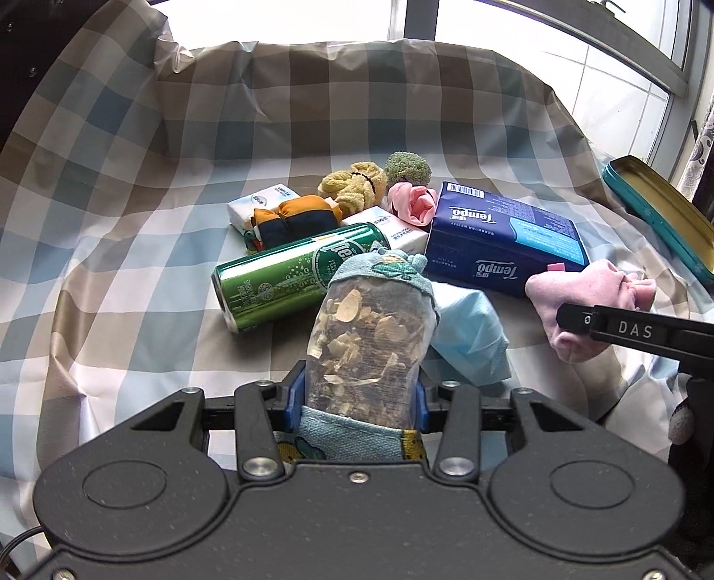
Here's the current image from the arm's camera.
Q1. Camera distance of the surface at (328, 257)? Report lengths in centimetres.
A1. Around 25.1 centimetres

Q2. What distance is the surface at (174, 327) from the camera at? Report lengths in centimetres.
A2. Around 25.1 centimetres

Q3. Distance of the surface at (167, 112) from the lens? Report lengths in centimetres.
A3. Around 40.1 centimetres

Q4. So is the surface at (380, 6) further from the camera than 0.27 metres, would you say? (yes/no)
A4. Yes

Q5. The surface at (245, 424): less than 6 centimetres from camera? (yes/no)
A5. No

